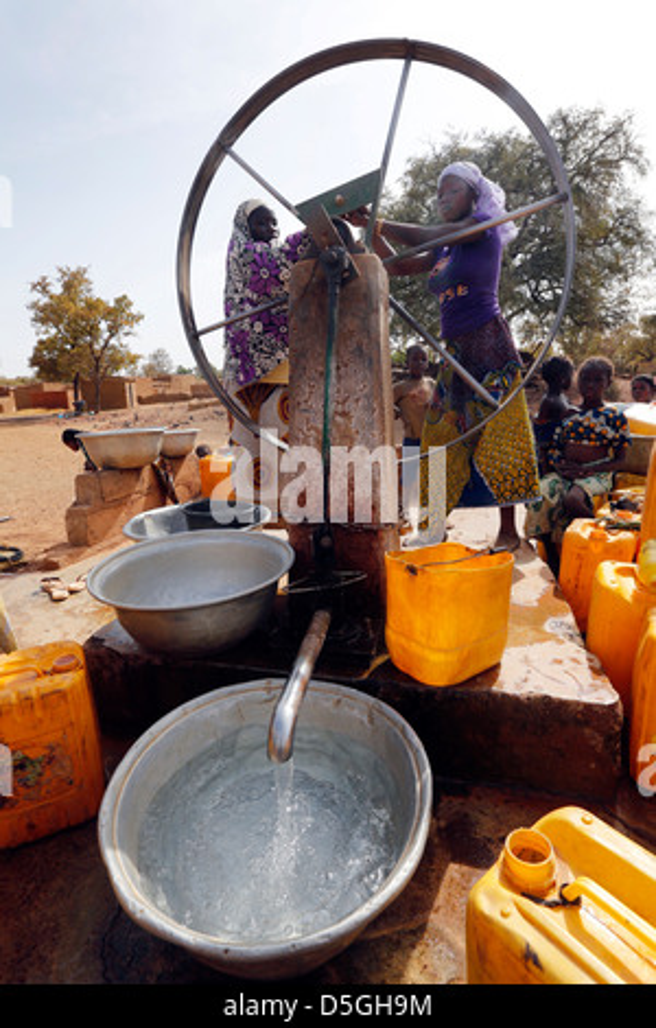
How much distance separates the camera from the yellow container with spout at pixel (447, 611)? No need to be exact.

1.3 m

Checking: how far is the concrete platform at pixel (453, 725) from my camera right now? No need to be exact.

1.4 m

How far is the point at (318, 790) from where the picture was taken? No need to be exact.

1.3 m

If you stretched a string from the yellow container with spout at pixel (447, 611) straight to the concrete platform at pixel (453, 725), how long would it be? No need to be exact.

0.3 m

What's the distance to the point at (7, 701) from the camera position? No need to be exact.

1.2 m

